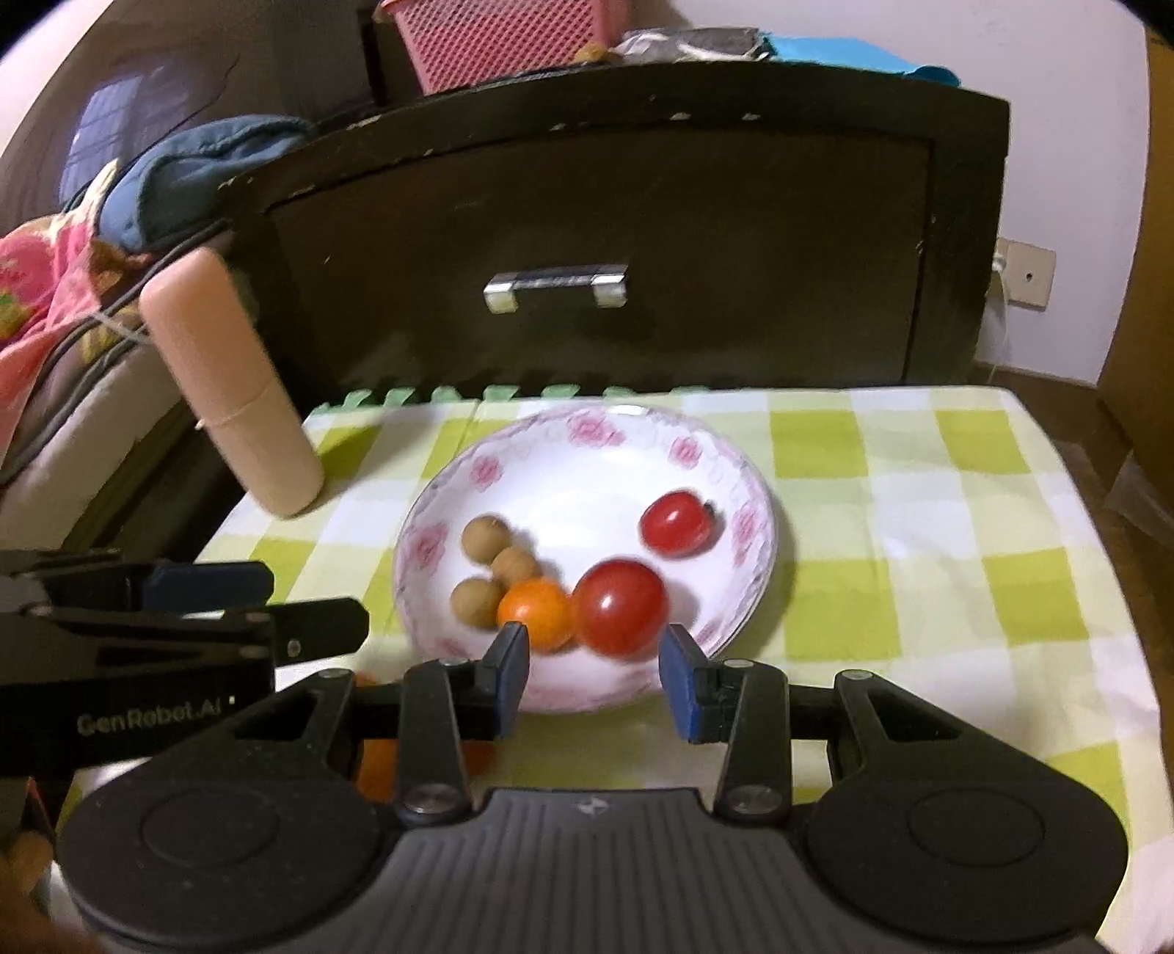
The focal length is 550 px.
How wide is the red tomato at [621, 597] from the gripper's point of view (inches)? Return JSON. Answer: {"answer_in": 1.5}
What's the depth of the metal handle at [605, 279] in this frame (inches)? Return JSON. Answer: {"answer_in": 11.9}
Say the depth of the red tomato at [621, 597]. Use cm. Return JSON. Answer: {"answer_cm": 21.0}
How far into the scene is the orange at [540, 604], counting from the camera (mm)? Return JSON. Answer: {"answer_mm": 228}
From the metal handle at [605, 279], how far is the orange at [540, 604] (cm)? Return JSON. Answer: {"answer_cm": 19.3}
